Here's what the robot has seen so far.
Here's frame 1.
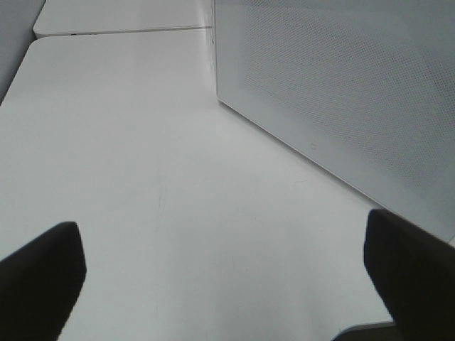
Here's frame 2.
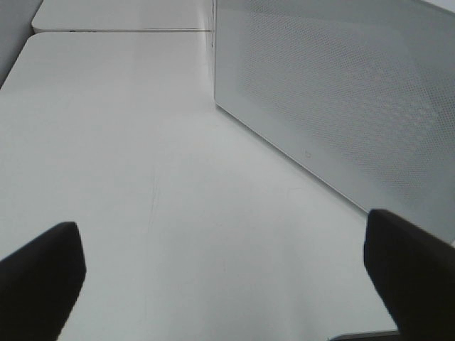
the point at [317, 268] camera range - 37.0 cm.
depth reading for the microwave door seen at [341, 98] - 36.1 cm.
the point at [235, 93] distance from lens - 49.8 cm.
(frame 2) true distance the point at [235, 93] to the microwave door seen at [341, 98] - 17.6 cm.
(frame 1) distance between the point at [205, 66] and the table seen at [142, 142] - 19.6 cm.
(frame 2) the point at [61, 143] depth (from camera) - 49.1 cm.
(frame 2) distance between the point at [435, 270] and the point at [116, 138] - 46.3 cm.
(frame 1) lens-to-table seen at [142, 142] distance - 49.6 cm.
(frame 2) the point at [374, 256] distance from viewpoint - 11.6 cm.
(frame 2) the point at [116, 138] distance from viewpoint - 49.8 cm.
